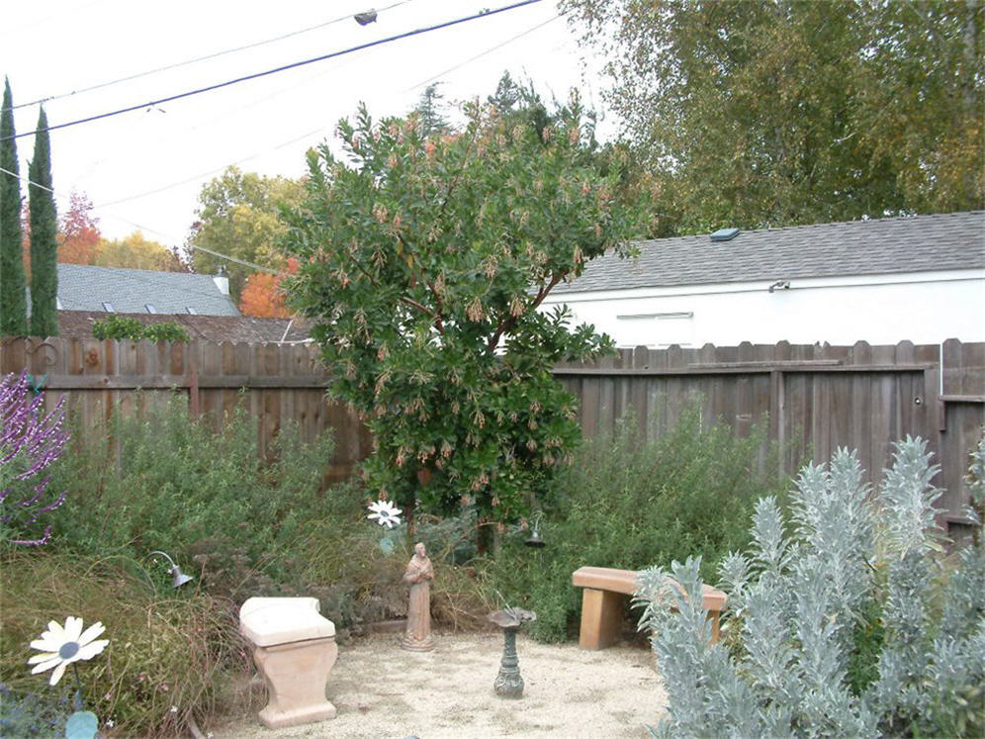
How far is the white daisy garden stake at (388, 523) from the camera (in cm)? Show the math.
Edges: (371, 502), (393, 551)
Physical span ~ 37.1 cm
Span in the image = sqrt((393 - 371)**2 + (551 - 502)**2) = 54 px
Focal length ~ 910 px
Depth = focal length * physical span / span in the image = 910 * 37.1 / 54 = 625.2 cm
